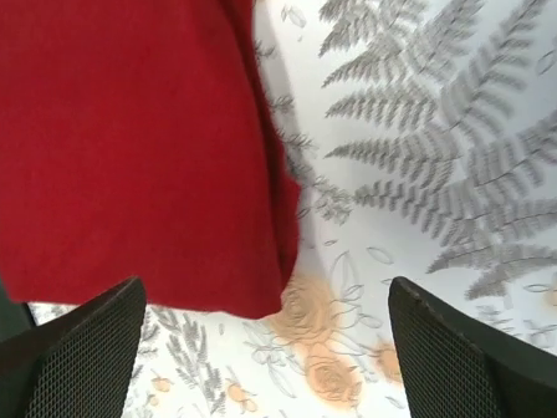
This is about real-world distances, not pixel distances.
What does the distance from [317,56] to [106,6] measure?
99 millimetres

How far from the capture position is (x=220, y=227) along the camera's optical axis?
0.226 m

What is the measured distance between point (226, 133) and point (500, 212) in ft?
0.382

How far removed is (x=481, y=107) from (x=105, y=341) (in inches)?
6.07

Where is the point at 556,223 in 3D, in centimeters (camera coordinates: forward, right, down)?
(18.4, 10.4, 0.5)

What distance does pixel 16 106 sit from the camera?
0.852 feet

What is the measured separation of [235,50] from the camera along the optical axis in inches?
8.13

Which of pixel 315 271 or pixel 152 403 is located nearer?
pixel 315 271

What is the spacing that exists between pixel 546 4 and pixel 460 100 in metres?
0.041

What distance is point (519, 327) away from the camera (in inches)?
7.89

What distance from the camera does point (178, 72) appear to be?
0.703 ft

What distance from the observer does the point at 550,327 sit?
0.195 m

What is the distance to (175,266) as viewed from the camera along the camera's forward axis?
0.245 meters

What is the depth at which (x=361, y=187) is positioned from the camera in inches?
8.53

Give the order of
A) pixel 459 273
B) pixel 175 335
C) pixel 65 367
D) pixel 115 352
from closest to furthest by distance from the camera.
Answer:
pixel 65 367 < pixel 115 352 < pixel 459 273 < pixel 175 335

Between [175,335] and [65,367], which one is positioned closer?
[65,367]

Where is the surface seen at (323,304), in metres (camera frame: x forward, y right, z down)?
(0.243, 0.023, 0.047)

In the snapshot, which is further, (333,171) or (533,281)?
(333,171)

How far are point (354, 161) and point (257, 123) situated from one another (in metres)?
0.045

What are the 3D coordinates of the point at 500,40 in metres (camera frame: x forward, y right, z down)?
(0.176, 0.079, -0.060)

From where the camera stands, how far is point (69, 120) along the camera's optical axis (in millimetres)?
247

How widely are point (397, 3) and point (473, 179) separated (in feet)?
0.244

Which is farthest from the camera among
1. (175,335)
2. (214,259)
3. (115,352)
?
(175,335)
